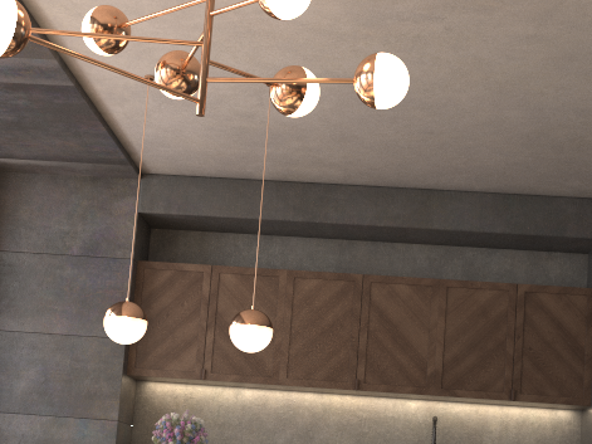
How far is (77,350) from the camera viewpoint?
8.09 m

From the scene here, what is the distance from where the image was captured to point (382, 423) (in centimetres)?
828

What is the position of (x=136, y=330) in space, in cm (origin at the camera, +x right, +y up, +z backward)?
(-87, -59, -604)

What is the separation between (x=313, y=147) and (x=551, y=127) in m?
1.59

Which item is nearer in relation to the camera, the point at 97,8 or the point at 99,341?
the point at 97,8

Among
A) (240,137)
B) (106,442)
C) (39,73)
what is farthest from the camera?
(106,442)

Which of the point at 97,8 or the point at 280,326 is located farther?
the point at 280,326

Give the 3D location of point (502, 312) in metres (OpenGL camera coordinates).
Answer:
(1.51, -0.66, -8.08)

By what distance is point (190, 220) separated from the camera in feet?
27.7

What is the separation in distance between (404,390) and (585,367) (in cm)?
132

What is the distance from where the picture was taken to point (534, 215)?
26.6 ft

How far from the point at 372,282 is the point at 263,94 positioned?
2.12m

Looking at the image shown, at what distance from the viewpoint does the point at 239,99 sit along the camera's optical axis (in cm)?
673

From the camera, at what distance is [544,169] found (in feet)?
24.8

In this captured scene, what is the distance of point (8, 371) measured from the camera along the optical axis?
26.5ft

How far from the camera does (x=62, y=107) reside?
6957 millimetres

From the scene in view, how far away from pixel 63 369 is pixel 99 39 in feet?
13.7

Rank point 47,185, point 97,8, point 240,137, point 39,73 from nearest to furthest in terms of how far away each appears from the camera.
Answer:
point 97,8, point 39,73, point 240,137, point 47,185

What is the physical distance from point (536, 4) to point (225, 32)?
157cm

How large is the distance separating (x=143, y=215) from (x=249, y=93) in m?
2.11

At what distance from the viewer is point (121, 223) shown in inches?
327

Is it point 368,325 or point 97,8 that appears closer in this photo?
point 97,8

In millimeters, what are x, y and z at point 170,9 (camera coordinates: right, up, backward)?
(-464, 778, -4232)
